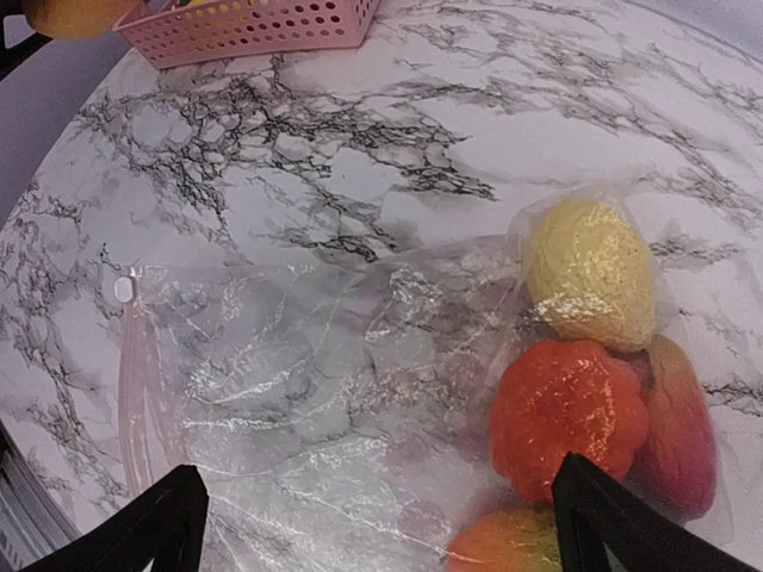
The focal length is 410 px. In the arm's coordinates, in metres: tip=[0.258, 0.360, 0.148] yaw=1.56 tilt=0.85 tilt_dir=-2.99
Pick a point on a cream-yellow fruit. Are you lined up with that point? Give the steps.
Cream-yellow fruit: at (589, 280)
Going straight down, the gripper lands at: (421, 458)
Gap right in the image ≈ 0.087 m
Gap up in the image ≈ 0.076 m
Image right, in the arm's axes = (cos(yaw), sin(yaw)) = (cos(1.56), sin(1.56)) = (0.011, 1.000)
Image up, in the arm's axes = (-sin(yaw), cos(yaw)) = (-1.000, 0.011)
Move = gap right · image right + gap up · image up = 0.087 · (0.011, 1.000) + 0.076 · (-1.000, 0.011) = (-0.075, 0.088) m
New position = tip + move = (0.258, 0.360) + (-0.075, 0.088) = (0.183, 0.448) m
Length of the move = √((-0.075)² + 0.088²) = 0.116 m
Lined up (within 0.02 m)? 0.116 ≥ 0.02, so no
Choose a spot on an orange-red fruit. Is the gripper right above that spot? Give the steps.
Orange-red fruit: at (676, 461)
Going straight down, the gripper lands at: (421, 458)
Gap right in the image ≈ 0.130 m
Gap up in the image ≈ -0.015 m
Image right, in the arm's axes = (cos(yaw), sin(yaw)) = (cos(1.56), sin(1.56)) = (0.011, 1.000)
Image up, in the arm's axes = (-sin(yaw), cos(yaw)) = (-1.000, 0.011)
Move = gap right · image right + gap up · image up = 0.130 · (0.011, 1.000) + (-0.015) · (-1.000, 0.011) = (0.016, 0.130) m
New position = tip + move = (0.258, 0.360) + (0.016, 0.130) = (0.274, 0.490) m
Length of the move = √(0.016² + 0.130²) = 0.131 m
Lined up (within 0.02 m)? 0.131 ≥ 0.02, so no
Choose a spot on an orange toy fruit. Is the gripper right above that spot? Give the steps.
Orange toy fruit: at (568, 398)
Going straight down, the gripper lands at: (421, 458)
Gap right in the image ≈ 0.070 m
Gap up in the image ≈ 0.024 m
Image right, in the arm's axes = (cos(yaw), sin(yaw)) = (cos(1.56), sin(1.56)) = (0.011, 1.000)
Image up, in the arm's axes = (-sin(yaw), cos(yaw)) = (-1.000, 0.011)
Move = gap right · image right + gap up · image up = 0.070 · (0.011, 1.000) + 0.024 · (-1.000, 0.011) = (-0.023, 0.070) m
New position = tip + move = (0.258, 0.360) + (-0.023, 0.070) = (0.235, 0.430) m
Length of the move = √((-0.023)² + 0.070²) = 0.074 m
Lined up (within 0.02 m)? 0.074 ≥ 0.02, so no
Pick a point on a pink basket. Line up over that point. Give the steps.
Pink basket: at (223, 29)
Going straight down, the gripper lands at: (421, 458)
Gap right in the image ≈ -0.165 m
Gap up in the image ≈ 0.372 m
Image right, in the arm's axes = (cos(yaw), sin(yaw)) = (cos(1.56), sin(1.56)) = (0.011, 1.000)
Image up, in the arm's axes = (-sin(yaw), cos(yaw)) = (-1.000, 0.011)
Move = gap right · image right + gap up · image up = -0.165 · (0.011, 1.000) + 0.372 · (-1.000, 0.011) = (-0.374, -0.161) m
New position = tip + move = (0.258, 0.360) + (-0.374, -0.161) = (-0.116, 0.199) m
Length of the move = √((-0.374)² + (-0.161)²) = 0.407 m
Lined up already (within 0.02 m)? 0.407 ≥ 0.02, so no
